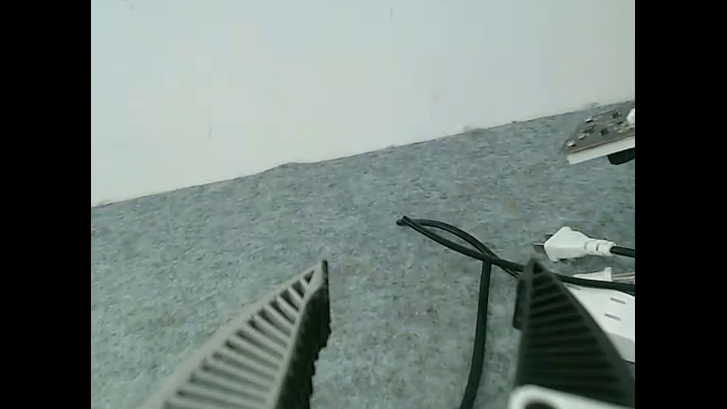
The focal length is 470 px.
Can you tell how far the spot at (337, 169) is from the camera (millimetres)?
453 millimetres
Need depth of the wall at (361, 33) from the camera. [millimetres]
400 millimetres
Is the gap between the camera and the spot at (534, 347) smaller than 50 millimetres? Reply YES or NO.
NO
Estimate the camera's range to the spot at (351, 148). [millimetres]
462 millimetres
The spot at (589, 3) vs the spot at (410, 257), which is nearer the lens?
the spot at (410, 257)
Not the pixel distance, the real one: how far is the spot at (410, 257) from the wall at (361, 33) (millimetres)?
198 millimetres
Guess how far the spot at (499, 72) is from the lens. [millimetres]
419 millimetres
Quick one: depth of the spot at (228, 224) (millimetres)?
415 millimetres
